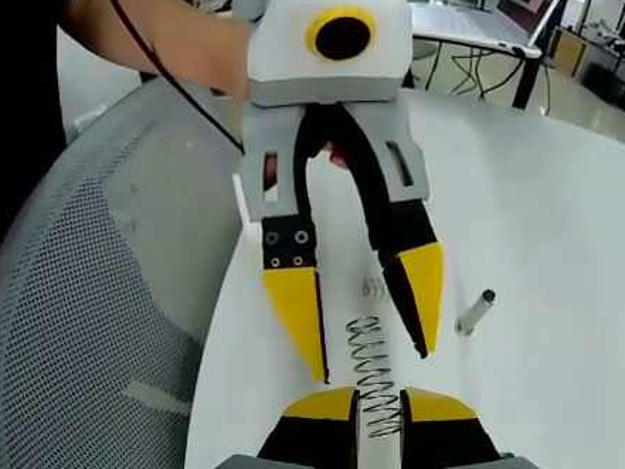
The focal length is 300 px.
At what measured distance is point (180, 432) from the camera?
21.0 cm

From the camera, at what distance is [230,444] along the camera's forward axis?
17.9 cm

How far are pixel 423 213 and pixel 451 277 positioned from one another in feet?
0.497

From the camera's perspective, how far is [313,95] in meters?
0.134

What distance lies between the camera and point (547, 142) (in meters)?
0.392

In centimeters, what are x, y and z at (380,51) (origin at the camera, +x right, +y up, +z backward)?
(2.5, 8.0, -11.1)

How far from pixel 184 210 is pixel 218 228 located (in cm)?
4.6

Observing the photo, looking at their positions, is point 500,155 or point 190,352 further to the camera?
point 500,155

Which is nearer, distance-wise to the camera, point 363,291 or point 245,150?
point 245,150

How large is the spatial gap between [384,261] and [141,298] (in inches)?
8.13

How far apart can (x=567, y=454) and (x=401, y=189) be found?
254 mm

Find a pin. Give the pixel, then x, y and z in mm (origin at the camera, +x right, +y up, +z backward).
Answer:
(475, 312), at (116, -56, -188)

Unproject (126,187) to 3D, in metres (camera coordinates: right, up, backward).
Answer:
(-0.162, 0.043, -0.222)

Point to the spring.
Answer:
(374, 376)

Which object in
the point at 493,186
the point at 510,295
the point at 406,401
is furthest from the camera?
the point at 493,186

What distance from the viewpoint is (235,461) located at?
0.055m

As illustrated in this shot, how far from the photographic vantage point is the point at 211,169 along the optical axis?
308 mm

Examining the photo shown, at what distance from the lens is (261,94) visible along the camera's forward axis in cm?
12.8

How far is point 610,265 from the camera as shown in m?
0.228
